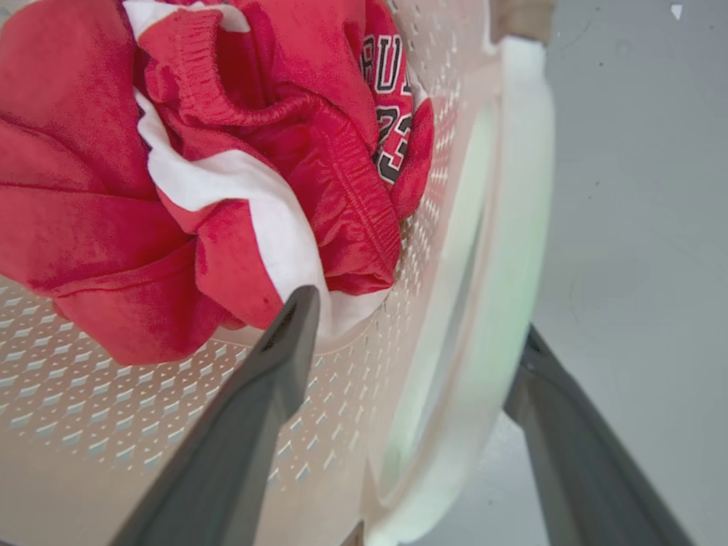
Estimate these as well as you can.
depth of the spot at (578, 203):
274mm
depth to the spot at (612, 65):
259mm
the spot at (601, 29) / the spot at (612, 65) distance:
24mm
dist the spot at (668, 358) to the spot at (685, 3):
239mm
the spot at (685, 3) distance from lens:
246mm
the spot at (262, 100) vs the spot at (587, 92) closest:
the spot at (262, 100)
